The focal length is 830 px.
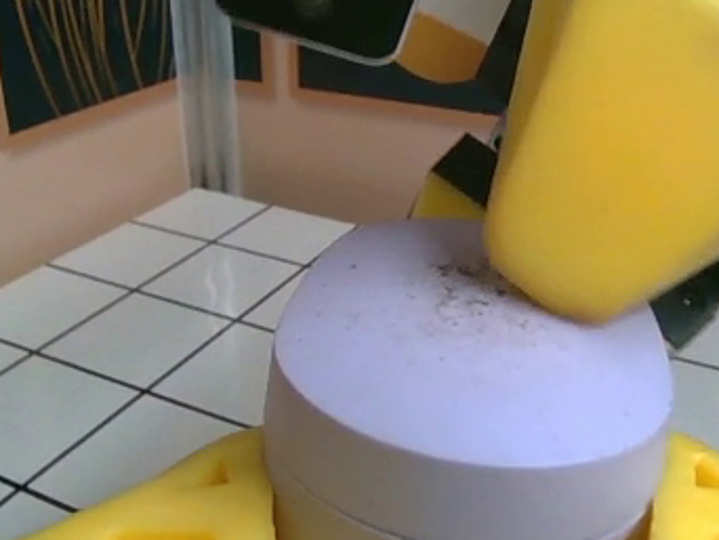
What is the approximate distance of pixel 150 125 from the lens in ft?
2.74

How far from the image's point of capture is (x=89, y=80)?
753 millimetres

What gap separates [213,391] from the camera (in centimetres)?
57.2

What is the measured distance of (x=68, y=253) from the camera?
780mm

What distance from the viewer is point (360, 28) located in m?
0.16

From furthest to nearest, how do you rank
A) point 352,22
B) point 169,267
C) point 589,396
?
point 169,267 → point 352,22 → point 589,396

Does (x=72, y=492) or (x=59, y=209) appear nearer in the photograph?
(x=72, y=492)

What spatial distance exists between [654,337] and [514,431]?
2.5 cm

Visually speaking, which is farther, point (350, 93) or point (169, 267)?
point (350, 93)

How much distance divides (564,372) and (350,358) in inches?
0.75

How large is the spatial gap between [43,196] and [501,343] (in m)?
0.72

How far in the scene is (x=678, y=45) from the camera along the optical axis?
0.250 ft

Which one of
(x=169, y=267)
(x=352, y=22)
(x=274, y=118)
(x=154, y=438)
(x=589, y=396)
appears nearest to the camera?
(x=589, y=396)

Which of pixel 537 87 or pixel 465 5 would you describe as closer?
pixel 537 87

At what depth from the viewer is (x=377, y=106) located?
0.81m

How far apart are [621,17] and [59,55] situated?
71.8cm

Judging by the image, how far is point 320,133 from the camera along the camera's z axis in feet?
2.79

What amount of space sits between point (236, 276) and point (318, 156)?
0.665 ft

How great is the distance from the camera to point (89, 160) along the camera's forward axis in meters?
0.78

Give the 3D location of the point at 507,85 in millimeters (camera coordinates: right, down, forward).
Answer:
(30, -37, 161)

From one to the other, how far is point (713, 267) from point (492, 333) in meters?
0.10

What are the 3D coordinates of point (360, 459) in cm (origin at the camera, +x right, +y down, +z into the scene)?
(0.0, 1.5, 6.8)

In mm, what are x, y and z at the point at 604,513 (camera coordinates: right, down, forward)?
(20, 20, 68)
